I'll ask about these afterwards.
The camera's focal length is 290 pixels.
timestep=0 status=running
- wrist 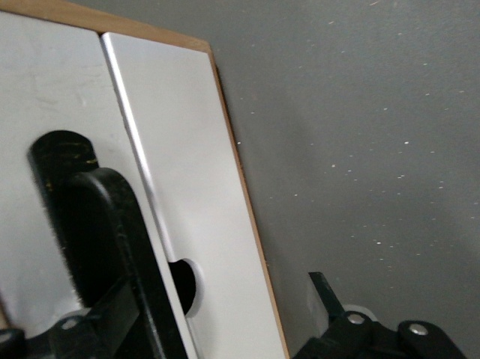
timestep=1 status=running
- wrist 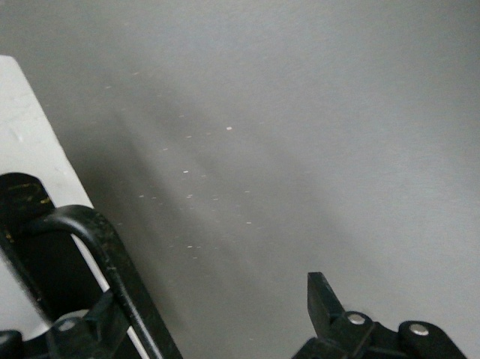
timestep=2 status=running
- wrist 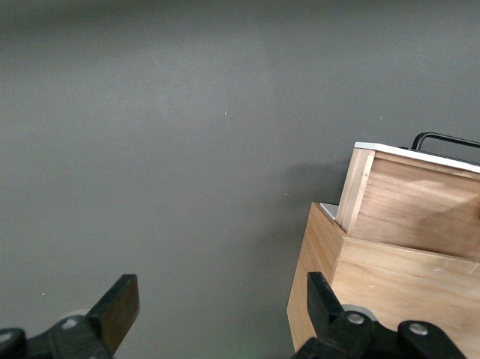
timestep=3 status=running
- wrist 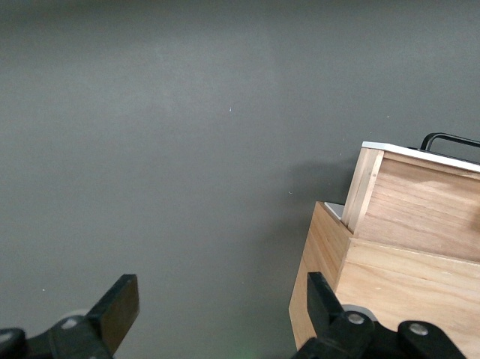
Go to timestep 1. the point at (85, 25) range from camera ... 247 mm
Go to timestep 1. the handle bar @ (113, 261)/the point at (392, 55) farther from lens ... the point at (392, 55)
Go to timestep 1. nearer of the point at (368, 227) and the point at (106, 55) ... the point at (106, 55)
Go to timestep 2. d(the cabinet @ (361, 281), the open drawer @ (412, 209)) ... 157 mm
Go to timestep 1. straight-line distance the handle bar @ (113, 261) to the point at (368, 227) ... 248 mm
